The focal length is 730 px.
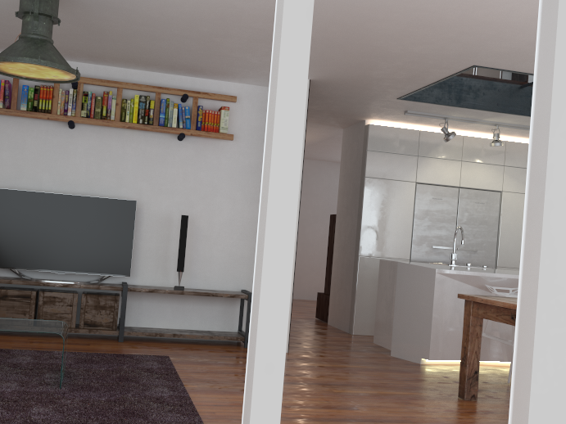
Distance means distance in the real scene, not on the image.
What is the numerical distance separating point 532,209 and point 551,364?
48 cm

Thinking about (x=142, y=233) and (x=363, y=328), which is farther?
(x=363, y=328)

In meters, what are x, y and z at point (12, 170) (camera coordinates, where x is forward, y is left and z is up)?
(6.55, 2.45, 0.37)

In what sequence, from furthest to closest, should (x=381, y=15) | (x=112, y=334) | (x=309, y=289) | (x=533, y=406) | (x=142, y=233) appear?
(x=309, y=289)
(x=142, y=233)
(x=112, y=334)
(x=381, y=15)
(x=533, y=406)

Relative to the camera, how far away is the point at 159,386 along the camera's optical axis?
4.59 meters

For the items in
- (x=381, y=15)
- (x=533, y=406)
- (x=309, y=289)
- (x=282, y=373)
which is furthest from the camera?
(x=309, y=289)

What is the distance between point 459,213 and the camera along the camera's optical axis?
870cm

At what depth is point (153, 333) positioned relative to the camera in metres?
6.49

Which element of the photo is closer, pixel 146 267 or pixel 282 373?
pixel 282 373

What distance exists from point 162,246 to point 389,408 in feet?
9.94

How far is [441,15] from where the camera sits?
463 centimetres

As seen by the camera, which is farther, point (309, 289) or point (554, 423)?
point (309, 289)

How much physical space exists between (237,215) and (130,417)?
3.44 m

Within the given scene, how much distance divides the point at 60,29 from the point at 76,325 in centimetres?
263

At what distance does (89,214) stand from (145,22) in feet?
6.64

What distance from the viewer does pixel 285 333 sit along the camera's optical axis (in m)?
2.02

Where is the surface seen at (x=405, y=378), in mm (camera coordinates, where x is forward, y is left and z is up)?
(5754, -973, -1322)

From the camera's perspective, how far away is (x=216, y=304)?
698 centimetres

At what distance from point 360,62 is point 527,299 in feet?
13.0

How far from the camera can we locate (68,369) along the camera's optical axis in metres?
4.88

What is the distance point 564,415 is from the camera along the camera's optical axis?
2.23 m

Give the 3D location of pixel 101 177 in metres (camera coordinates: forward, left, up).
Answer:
(6.74, 1.69, 0.32)

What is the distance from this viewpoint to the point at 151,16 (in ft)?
16.8
